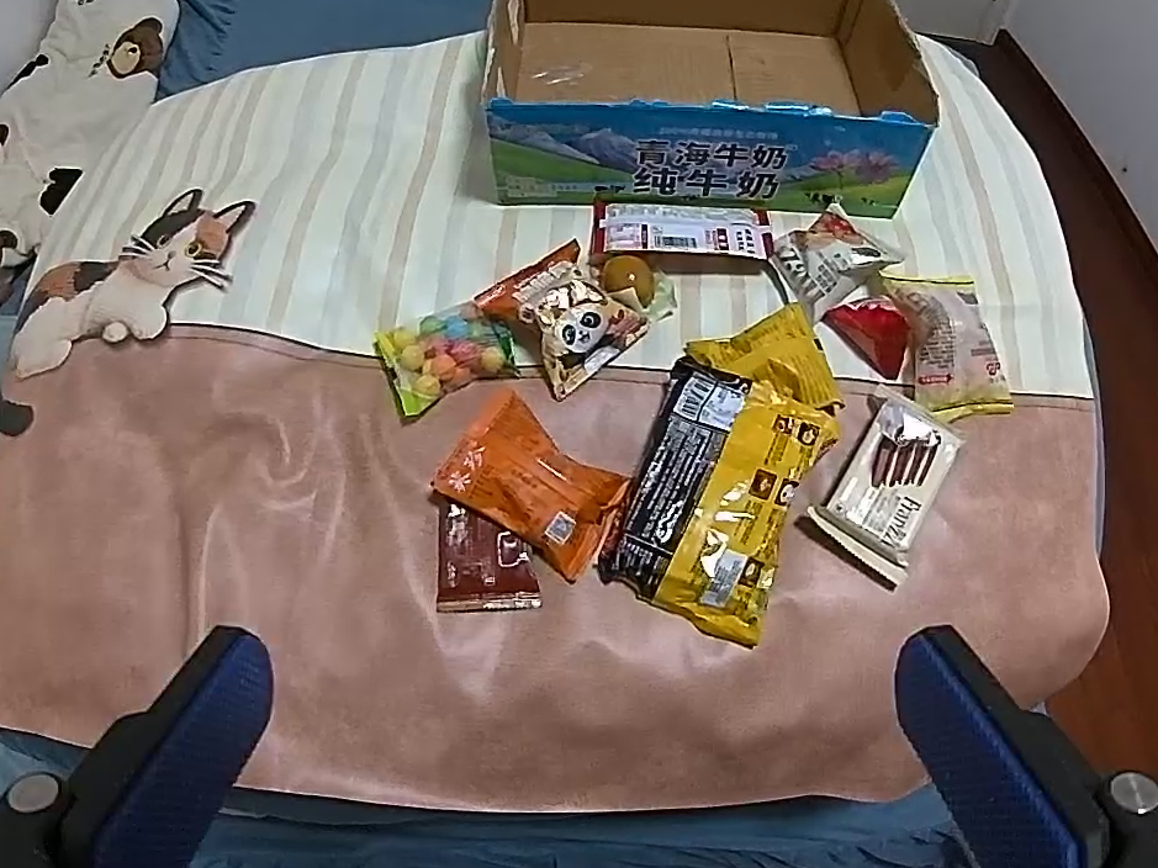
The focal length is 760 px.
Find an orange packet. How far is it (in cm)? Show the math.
Location: (528, 483)
Opposite edges: (460, 437), (608, 529)
Span in the image = √((608 - 460)² + (529 - 437)²) = 174 px
Actual span ≈ 12.5 cm
Depth = focal length × actual span / span in the image = 760 × 12.5 / 174 = 54.6 cm
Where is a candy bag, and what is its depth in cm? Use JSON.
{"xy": [444, 356], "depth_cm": 57.7}
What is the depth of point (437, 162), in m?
0.653
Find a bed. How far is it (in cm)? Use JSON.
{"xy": [146, 508], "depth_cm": 50.9}
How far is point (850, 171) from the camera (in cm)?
57.7
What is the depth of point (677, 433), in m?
0.550
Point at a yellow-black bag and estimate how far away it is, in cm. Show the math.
Location: (719, 508)
Opposite edges: (675, 612), (765, 378)
Span in the image = √((765 - 675)² + (612 - 378)²) = 251 px
Actual span ≈ 18.9 cm
Depth = focal length × actual span / span in the image = 760 × 18.9 / 251 = 57.2 cm
